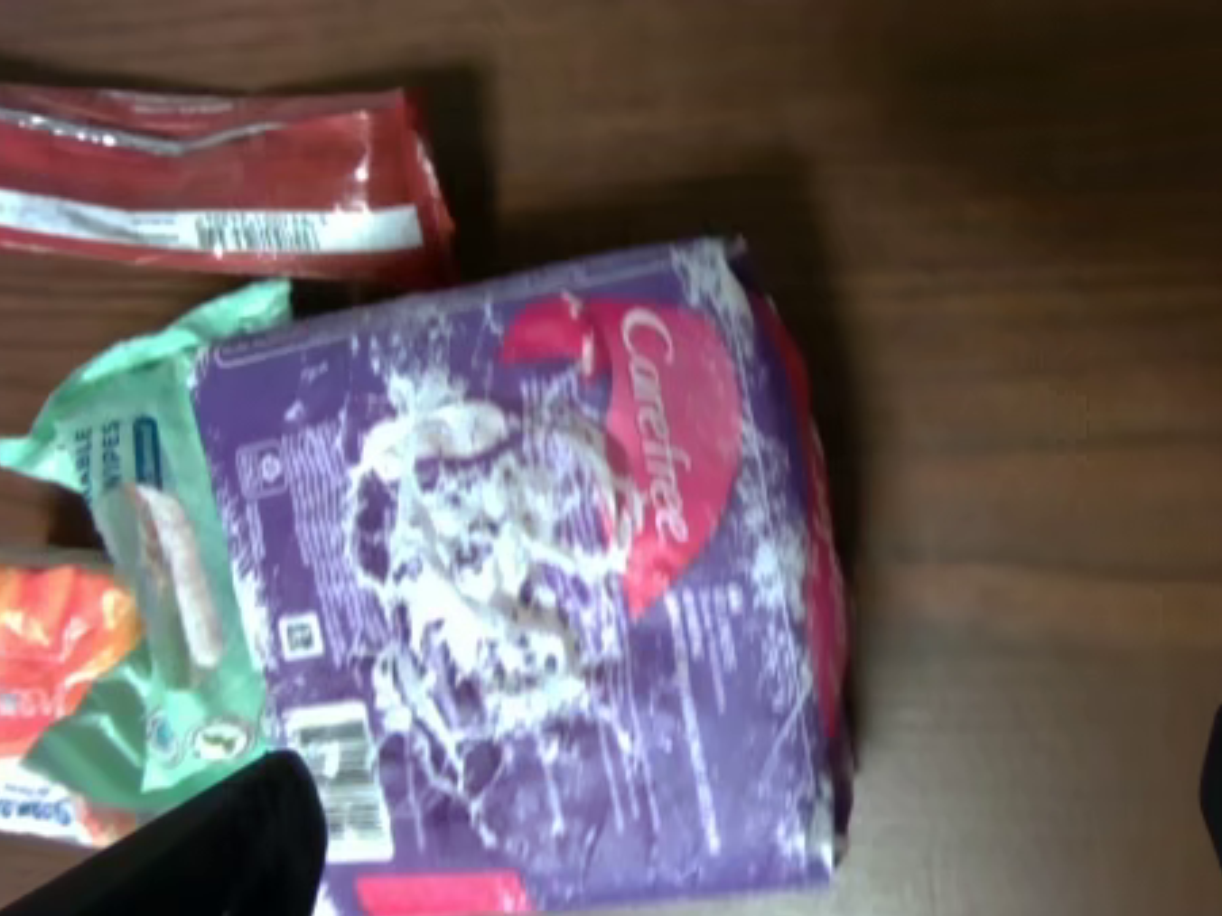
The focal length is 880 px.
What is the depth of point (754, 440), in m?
0.154
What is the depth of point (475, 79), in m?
0.212
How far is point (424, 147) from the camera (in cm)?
19.3
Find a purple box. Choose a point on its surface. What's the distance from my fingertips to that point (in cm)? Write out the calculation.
Where the fingertips would meet: pixel (732, 807), depth ≈ 9.5 cm
Purple box: pixel (516, 451), depth ≈ 15.4 cm
Ahead = object depth - fingertip depth = 15.4 - 9.5 = 5.9 cm
Right of the fingertips ≈ -3.8 cm
Down from the fingertips ≈ -4.1 cm
Total distance = √(ahead² + right² + down²) = √(5.9² + (-3.8)² + (-4.1)²) = 8.1 cm
